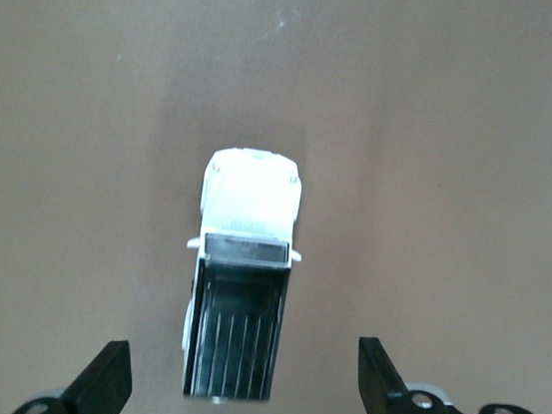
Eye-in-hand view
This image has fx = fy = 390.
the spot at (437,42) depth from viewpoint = 228 mm
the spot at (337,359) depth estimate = 252 mm
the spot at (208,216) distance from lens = 189 mm
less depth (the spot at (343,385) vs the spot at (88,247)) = the spot at (88,247)
